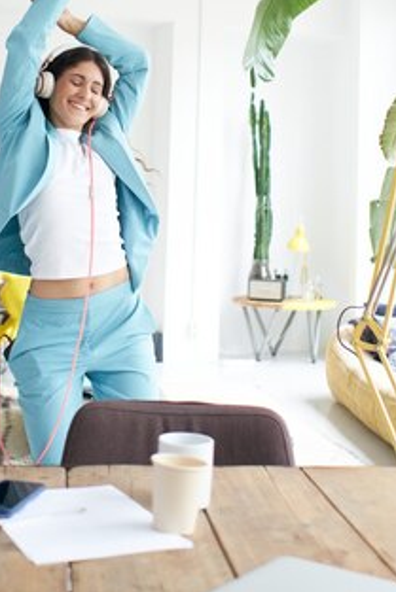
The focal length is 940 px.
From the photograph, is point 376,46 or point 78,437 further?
point 376,46

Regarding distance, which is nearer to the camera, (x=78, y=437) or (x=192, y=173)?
(x=78, y=437)

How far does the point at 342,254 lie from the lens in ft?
24.0

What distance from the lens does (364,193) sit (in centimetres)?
706

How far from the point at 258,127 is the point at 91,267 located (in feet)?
15.9

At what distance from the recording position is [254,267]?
22.3ft

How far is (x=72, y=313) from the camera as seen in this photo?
7.84ft

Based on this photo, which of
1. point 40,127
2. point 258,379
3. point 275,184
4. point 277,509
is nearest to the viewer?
point 277,509

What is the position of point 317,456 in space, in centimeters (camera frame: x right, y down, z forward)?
(53, 71, 425)

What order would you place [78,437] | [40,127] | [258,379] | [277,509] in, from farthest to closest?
[258,379] > [40,127] > [78,437] > [277,509]

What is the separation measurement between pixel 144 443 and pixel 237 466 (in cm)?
19

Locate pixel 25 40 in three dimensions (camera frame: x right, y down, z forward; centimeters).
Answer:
(-43, -63, 226)

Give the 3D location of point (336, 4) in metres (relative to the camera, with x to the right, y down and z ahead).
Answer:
(1.06, -2.24, 7.11)

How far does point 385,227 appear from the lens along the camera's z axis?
66.5 inches

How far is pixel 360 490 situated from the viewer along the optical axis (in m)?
1.37

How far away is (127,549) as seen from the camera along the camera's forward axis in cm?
108

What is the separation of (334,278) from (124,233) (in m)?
4.97

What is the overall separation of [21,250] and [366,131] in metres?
4.86

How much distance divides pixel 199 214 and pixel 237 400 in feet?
5.61

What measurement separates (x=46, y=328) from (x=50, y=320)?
0.02m

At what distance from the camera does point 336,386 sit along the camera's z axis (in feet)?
17.5

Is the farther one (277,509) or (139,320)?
(139,320)

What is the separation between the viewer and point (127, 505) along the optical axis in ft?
4.04
